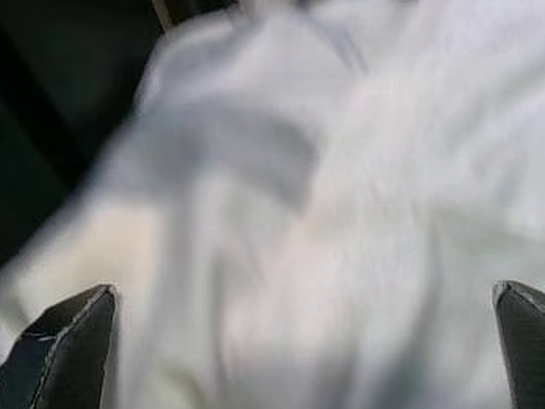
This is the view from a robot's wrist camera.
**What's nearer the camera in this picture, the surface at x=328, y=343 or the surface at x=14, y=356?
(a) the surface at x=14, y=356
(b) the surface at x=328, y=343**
a

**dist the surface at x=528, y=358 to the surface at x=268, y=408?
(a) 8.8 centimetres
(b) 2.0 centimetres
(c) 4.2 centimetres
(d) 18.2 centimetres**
c

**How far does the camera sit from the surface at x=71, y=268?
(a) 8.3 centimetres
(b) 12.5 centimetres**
b

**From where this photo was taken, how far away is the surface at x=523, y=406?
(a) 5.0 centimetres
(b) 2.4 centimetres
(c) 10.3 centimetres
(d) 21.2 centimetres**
c

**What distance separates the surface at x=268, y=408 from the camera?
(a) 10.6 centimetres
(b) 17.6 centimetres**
a

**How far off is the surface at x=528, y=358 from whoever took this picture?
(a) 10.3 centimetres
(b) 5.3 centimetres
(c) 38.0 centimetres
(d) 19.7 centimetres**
a

